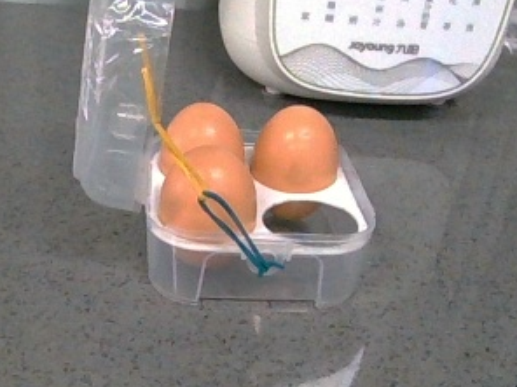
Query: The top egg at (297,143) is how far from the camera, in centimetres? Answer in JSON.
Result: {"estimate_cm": 32.8}
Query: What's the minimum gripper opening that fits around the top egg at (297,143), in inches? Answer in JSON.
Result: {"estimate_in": 1.5}
